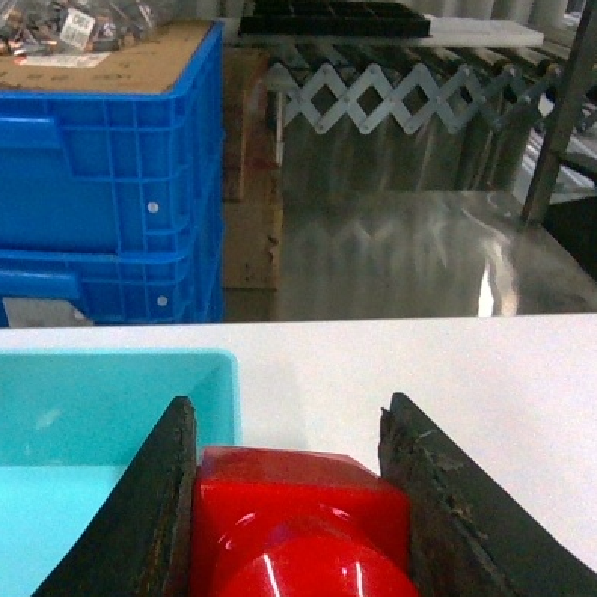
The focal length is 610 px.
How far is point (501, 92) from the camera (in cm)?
145.6
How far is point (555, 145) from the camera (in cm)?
124.7
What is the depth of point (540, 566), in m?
0.07
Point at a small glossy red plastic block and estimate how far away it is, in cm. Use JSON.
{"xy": [299, 532], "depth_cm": 7.3}
